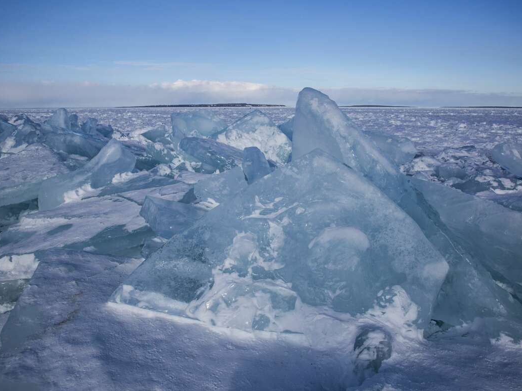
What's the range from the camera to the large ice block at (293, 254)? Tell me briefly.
The large ice block at (293, 254) sits about 176cm away.
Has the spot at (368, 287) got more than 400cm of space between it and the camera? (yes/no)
No.
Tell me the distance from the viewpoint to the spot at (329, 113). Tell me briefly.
238cm from the camera.
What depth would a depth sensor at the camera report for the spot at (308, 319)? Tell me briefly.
Around 157cm.
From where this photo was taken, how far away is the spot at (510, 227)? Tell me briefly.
Estimated at 181cm.
